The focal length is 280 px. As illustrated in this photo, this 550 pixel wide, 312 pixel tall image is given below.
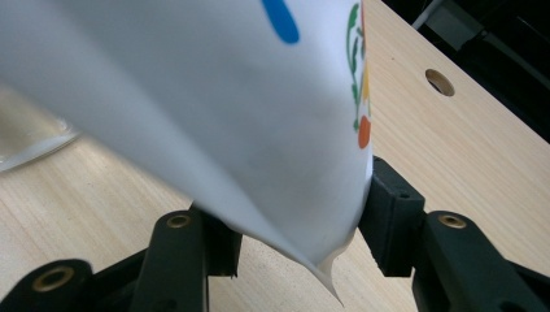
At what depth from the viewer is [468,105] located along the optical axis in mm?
380

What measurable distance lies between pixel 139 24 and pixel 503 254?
0.339 meters

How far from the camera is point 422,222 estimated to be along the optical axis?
71 mm

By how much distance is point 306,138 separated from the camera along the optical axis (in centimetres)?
6.2

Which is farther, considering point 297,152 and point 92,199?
point 92,199

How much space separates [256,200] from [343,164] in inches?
0.94

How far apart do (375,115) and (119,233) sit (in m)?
0.252

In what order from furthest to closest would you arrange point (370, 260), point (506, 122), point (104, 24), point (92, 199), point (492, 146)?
1. point (506, 122)
2. point (492, 146)
3. point (370, 260)
4. point (92, 199)
5. point (104, 24)

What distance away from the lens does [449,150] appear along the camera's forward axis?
1.025 ft

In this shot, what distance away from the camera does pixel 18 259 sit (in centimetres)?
13.6

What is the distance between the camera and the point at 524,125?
41.2cm

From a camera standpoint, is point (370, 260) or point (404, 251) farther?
point (370, 260)

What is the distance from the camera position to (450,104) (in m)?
0.365

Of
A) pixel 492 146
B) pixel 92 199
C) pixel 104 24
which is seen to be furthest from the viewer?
pixel 492 146

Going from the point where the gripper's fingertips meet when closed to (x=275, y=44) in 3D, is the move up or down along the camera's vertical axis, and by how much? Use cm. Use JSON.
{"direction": "up", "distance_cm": 2.6}

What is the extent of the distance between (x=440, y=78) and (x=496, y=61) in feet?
2.852

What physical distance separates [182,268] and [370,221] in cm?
5.5

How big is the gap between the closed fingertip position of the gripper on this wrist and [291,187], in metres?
0.046

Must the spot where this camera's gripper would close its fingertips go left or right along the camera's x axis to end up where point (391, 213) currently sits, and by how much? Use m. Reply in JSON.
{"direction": "right", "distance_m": 0.021}

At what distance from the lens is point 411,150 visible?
288mm

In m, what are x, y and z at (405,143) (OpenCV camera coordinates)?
(0.135, -0.012, 0.289)

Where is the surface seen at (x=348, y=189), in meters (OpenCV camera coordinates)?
(0.020, 0.009, 0.076)

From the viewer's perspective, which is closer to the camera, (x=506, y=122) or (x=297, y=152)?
(x=297, y=152)

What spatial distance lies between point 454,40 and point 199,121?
1578 mm

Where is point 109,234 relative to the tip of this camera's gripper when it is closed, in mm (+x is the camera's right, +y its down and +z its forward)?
(-100, 37, 42)

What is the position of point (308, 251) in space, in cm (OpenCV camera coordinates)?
(1.0, 2.7, 8.1)

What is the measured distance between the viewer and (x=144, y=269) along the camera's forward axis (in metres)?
0.054
